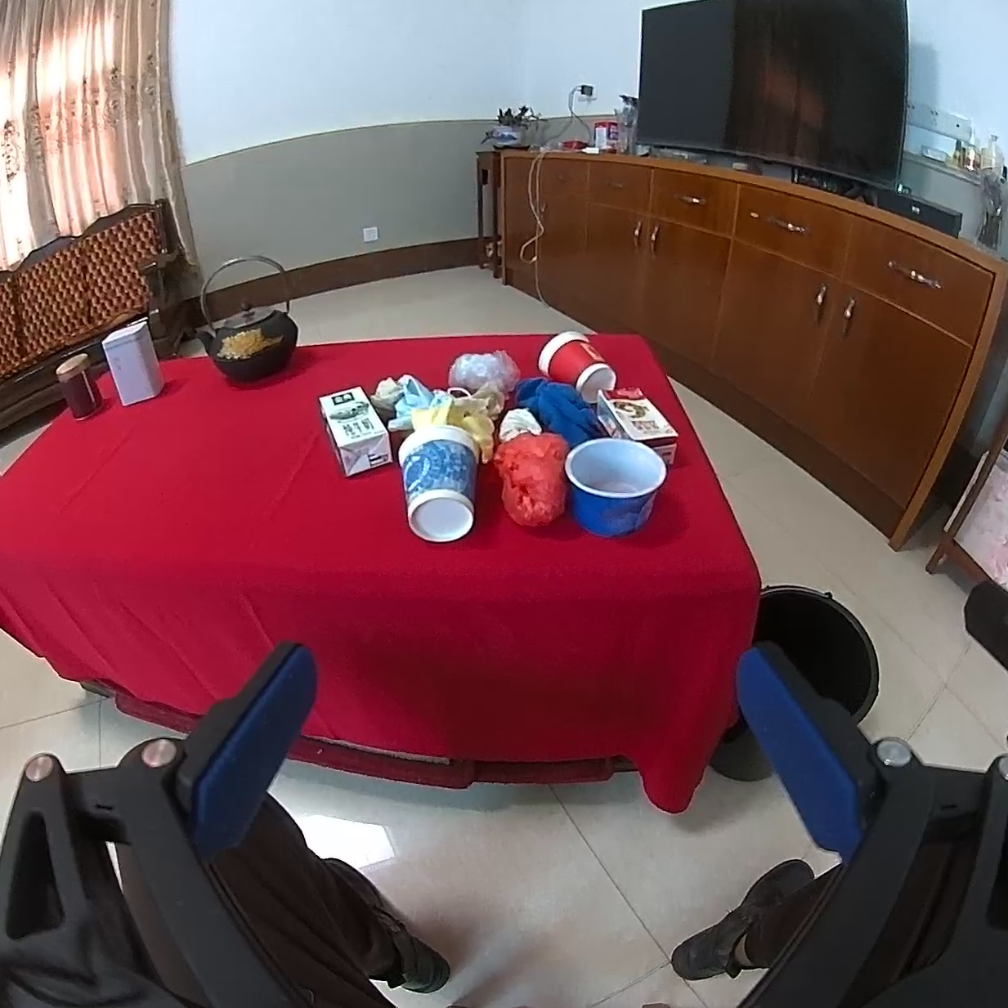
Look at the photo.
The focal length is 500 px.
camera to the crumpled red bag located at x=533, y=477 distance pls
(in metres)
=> 0.408 metres.
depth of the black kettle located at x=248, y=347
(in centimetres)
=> 64.3 centimetres.
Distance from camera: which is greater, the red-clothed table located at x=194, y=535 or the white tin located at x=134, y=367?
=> The white tin.
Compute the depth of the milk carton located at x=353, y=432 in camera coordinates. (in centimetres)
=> 49.0 centimetres.
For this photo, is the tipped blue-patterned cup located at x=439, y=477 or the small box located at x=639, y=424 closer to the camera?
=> The tipped blue-patterned cup.
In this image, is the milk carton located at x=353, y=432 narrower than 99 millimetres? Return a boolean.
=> True
